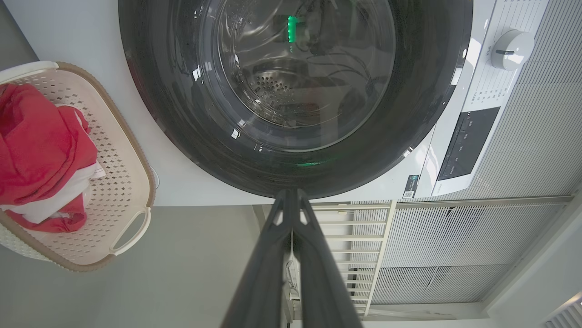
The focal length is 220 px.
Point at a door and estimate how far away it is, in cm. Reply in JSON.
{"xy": [181, 136], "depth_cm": 39.3}
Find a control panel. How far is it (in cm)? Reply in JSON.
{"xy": [468, 141], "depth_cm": 42.6}
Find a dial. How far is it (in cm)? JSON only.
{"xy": [511, 48], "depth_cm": 31.5}
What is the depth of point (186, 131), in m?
0.389
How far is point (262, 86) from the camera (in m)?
0.414
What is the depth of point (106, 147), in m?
0.425
